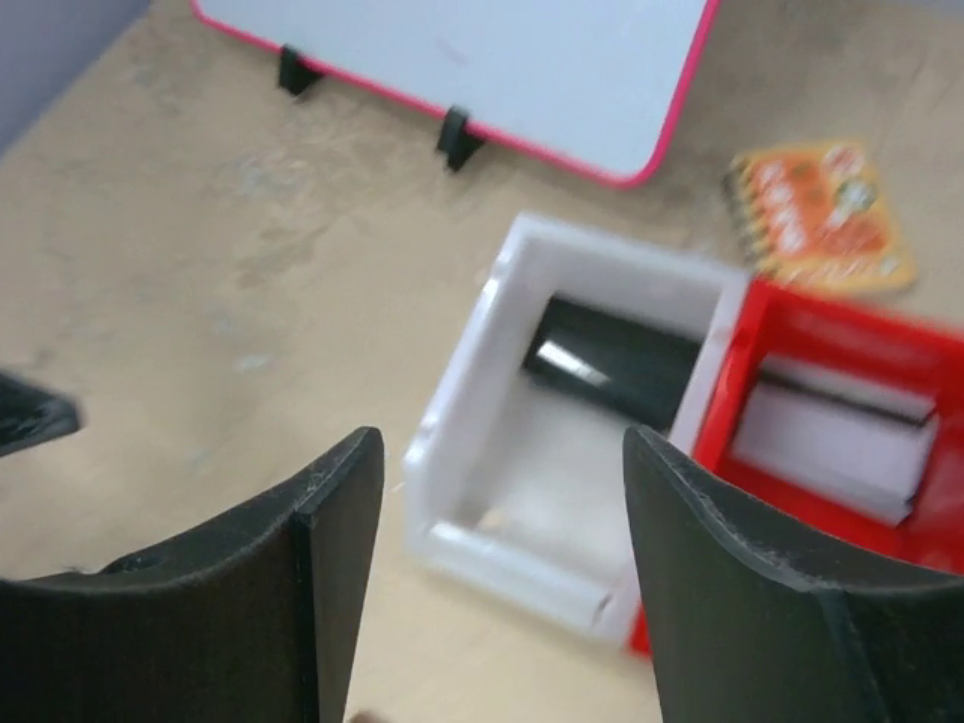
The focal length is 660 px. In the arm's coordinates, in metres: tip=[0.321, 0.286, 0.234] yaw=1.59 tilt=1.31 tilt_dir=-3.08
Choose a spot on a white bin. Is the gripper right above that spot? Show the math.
White bin: pixel (512, 460)
Going straight down, the gripper lands at: (574, 563)
Gap right in the image ≈ -0.032 m
Gap up in the image ≈ 0.058 m
Image right, in the arm's axes = (cos(yaw), sin(yaw)) = (cos(1.59), sin(1.59)) = (-0.019, 1.000)
Image up, in the arm's axes = (-sin(yaw), cos(yaw)) = (-1.000, -0.019)
Move = gap right × image right + gap up × image up = -0.032 × (-0.019, 1.000) + 0.058 × (-1.000, -0.019) = (-0.057, -0.033) m
Target = tip + move = (0.321, 0.286) + (-0.057, -0.033) = (0.264, 0.253) m
Length of the move = √((-0.057)² + (-0.033)²) = 0.066 m
Lined up (within 0.02 m)? 0.066 ≥ 0.02, so no
